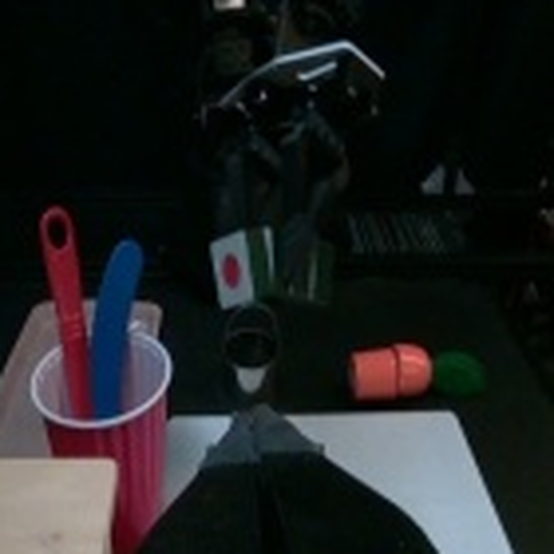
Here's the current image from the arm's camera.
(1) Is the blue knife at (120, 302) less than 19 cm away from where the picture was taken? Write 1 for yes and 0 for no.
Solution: 0
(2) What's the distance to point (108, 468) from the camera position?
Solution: 28.8 cm, roughly.
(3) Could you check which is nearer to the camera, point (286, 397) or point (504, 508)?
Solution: I'd say point (504, 508).
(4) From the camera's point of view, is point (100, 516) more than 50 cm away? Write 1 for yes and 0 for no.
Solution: 0
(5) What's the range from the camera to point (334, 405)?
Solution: I'd say 45.0 cm.
